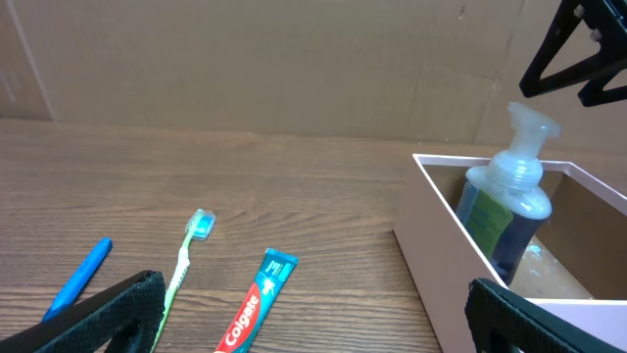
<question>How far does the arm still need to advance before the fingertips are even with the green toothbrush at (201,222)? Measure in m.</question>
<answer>Approximately 0.229 meters.</answer>
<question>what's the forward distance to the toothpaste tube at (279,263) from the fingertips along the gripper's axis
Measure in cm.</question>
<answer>Looks like 17.5 centimeters.</answer>
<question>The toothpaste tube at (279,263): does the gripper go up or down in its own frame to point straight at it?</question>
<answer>Move the gripper down.</answer>
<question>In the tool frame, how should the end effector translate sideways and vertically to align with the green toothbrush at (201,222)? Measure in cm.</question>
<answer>Move 12.8 centimeters left and 13.1 centimeters down.</answer>
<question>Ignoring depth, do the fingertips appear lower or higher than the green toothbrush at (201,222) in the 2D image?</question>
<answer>The fingertips are lower in the 2D image.</answer>
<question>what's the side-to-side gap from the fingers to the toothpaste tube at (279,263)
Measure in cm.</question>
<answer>3.4 centimeters left, approximately.</answer>
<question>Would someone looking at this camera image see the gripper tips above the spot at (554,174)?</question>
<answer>No.</answer>
